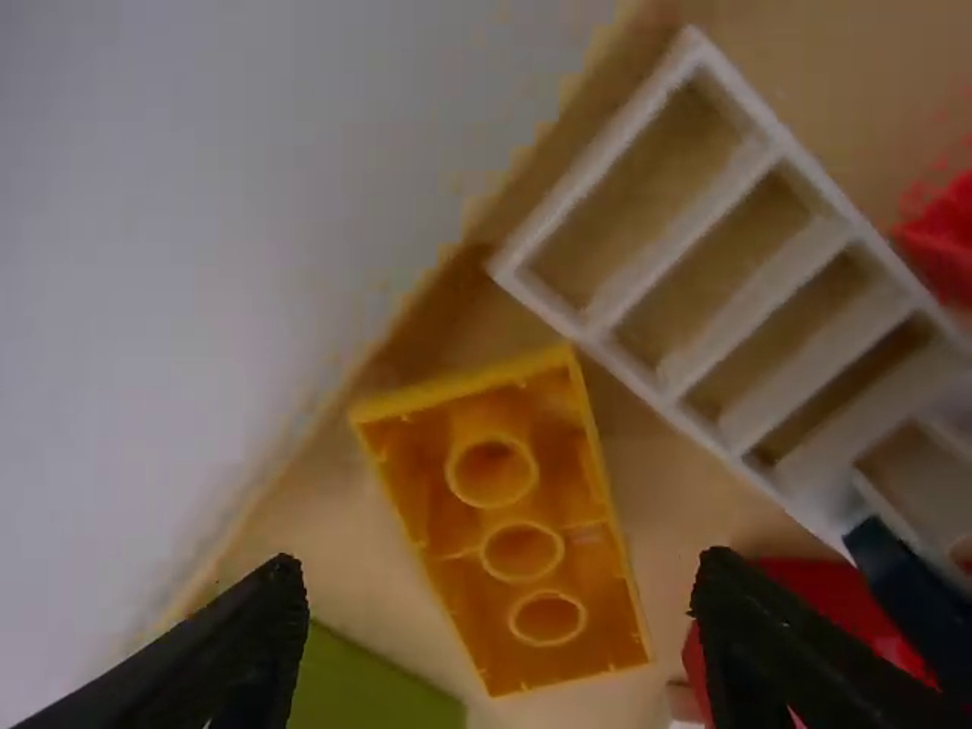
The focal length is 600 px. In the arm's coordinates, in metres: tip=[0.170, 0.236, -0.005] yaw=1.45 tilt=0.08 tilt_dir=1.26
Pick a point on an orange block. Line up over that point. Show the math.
Orange block: at (535, 524)
Where the gripper would land: (500, 573)
Offset right in the picture ≈ 0.006 m
Offset up in the picture ≈ 0.009 m
Picture right, in the arm's axes = (cos(yaw), sin(yaw)) = (cos(1.45), sin(1.45)) = (0.121, 0.993)
Picture up, in the arm's axes = (-sin(yaw), cos(yaw)) = (-0.993, 0.121)
Move = offset right * picture right + offset up * picture up = 0.006 * (0.121, 0.993) + 0.009 * (-0.993, 0.121) = (-0.008, 0.007) m
Target = tip + move = (0.170, 0.236) + (-0.008, 0.007) = (0.162, 0.243) m
Length of the move = sqrt((-0.008)^2 + 0.007^2) = 0.011 m
Lined up to begin with (within 0.02 m)? 0.011 < 0.02, so yes
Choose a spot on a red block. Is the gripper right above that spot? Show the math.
Red block: at (845, 597)
Where the gripper would land: (500, 573)
Offset right in the picture ≈ 0.075 m
Offset up in the picture ≈ -0.025 m
Picture right, in the arm's axes = (cos(yaw), sin(yaw)) = (cos(1.45), sin(1.45)) = (0.121, 0.993)
Picture up, in the arm's axes = (-sin(yaw), cos(yaw)) = (-0.993, 0.121)
Move = offset right * picture right + offset up * picture up = 0.075 * (0.121, 0.993) + (-0.025) * (-0.993, 0.121) = (0.034, 0.071) m
Target = tip + move = (0.170, 0.236) + (0.034, 0.071) = (0.204, 0.307) m
Length of the move = sqrt(0.034^2 + 0.071^2) = 0.079 m
Lined up (within 0.02 m)? 0.079 >= 0.02, so no
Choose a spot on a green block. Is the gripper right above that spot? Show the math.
Green block: at (366, 685)
Where the gripper would land: (500, 573)
Offset right in the picture ≈ -0.029 m
Offset up in the picture ≈ -0.051 m
Picture right, in the arm's axes = (cos(yaw), sin(yaw)) = (cos(1.45), sin(1.45)) = (0.121, 0.993)
Picture up, in the arm's axes = (-sin(yaw), cos(yaw)) = (-0.993, 0.121)
Move = offset right * picture right + offset up * picture up = -0.029 * (0.121, 0.993) + (-0.051) * (-0.993, 0.121) = (0.047, -0.035) m
Target = tip + move = (0.170, 0.236) + (0.047, -0.035) = (0.217, 0.201) m
Length of the move = sqrt(0.047^2 + (-0.035)^2) = 0.059 m
Lined up (within 0.02 m)? 0.059 >= 0.02, so no
